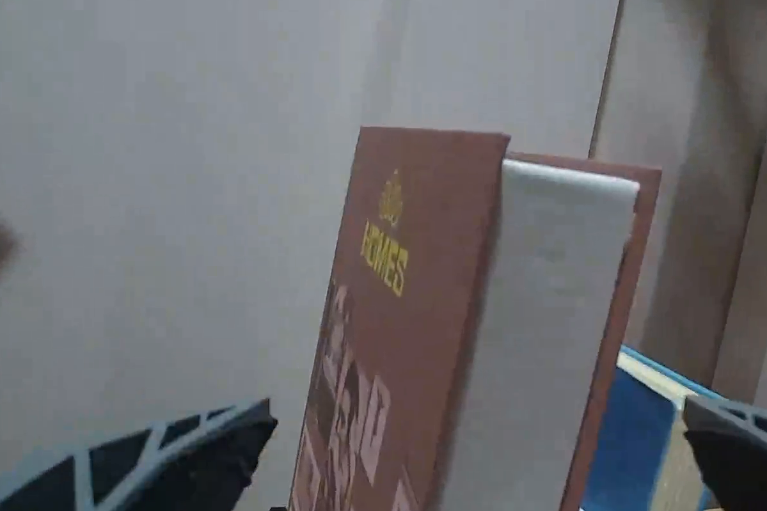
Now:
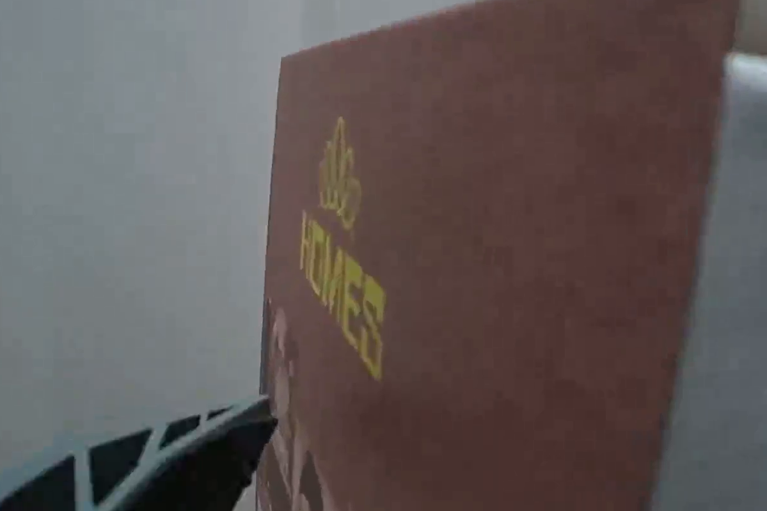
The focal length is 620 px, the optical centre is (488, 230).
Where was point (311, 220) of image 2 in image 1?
[372, 225]
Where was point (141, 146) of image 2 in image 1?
[210, 173]
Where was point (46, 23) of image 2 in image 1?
[138, 54]
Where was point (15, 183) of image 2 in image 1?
[92, 192]
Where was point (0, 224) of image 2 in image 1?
[73, 227]
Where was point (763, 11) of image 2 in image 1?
out of view
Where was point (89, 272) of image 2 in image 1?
[147, 280]
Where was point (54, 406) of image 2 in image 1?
[96, 400]
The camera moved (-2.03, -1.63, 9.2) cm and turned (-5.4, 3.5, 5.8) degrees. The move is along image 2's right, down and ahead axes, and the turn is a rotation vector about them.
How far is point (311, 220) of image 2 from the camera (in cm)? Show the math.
Same point in image 1: (372, 225)
Lens distortion: small
Without the rotation = (372, 225) rotated by (5.4, -3.5, -5.8) degrees = (329, 180)
Disparity in y = 180 − 220 = -40 px
Pixels from centre = 180 − 230 = -50 px
Depth = (focal length × move down − pixels from centre × move ahead) / disparity = (620 × (-1.63) − (-50) × 9.2) / (-40) = (-1010.6 − (-460)) / (-40) = -550.6 / (-40) = 13.8 cm
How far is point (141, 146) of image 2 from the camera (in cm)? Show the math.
Same point in image 1: (210, 173)
Lens distortion: too large to triangulate
Depth by eye ≈ 114.3 cm
